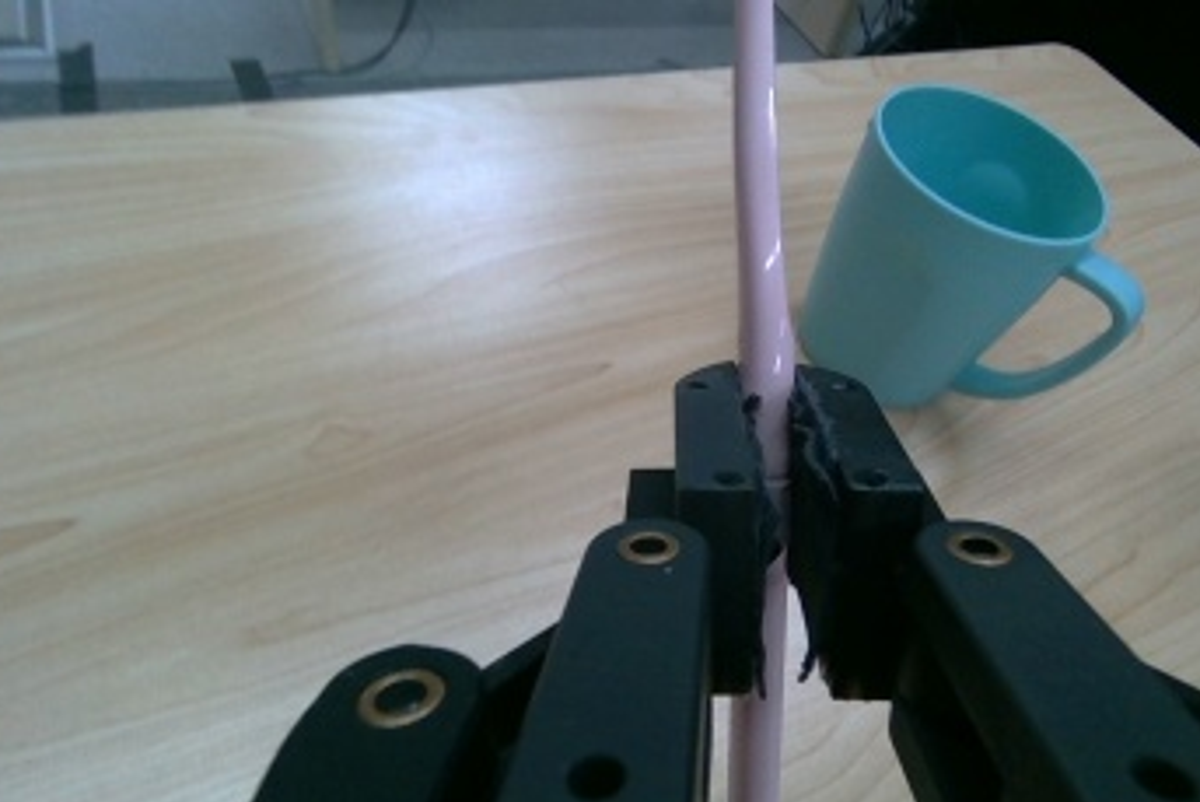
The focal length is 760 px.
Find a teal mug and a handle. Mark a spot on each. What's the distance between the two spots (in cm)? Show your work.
Teal mug: pixel (914, 278), depth: about 25.9 cm
Handle: pixel (1100, 271), depth: about 25.5 cm
Difference across the image: about 6.2 cm
Depth difference = 25.9 - 25.5 = 0.4 cm
Total distance = sqrt(difference across the image^2 + depth difference^2) = sqrt(6.2^2 + 0.4^2) = 6.2 cm
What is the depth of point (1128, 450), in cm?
34.4
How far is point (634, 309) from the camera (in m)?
0.321
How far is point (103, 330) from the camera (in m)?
0.256
